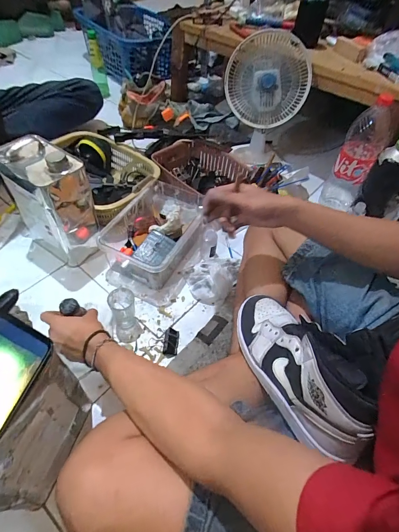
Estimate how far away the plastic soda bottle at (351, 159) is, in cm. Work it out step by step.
Endpoints: (390, 94), (333, 208)
Physical size ≈ 32.1 cm
Apparent size = √((390 - 333)² + (208 - 94)²) = 127 px
Focal length ≈ 310 px
Depth = focal length · physical size / apparent size = 310 · 32.1 / 127 = 78.4 cm
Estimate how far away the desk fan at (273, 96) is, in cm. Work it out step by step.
Endpoints: (263, 28), (263, 164)
Physical size ≈ 39.6 cm
Apparent size = 164 - 28 = 136 px
Depth = focal length · physical size / apparent size = 310 · 39.6 / 136 = 90.3 cm
